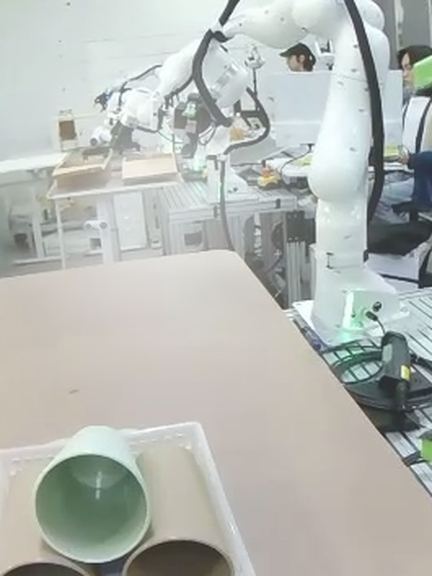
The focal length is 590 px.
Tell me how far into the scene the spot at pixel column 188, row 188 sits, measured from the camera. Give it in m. 2.77
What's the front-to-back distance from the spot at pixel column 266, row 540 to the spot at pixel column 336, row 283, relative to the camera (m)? 0.70
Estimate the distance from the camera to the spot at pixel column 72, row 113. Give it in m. 4.72
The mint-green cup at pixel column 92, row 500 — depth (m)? 0.46
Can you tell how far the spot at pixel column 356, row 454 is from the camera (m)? 0.62
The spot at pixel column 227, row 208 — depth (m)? 2.66
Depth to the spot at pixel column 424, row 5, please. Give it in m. 4.01
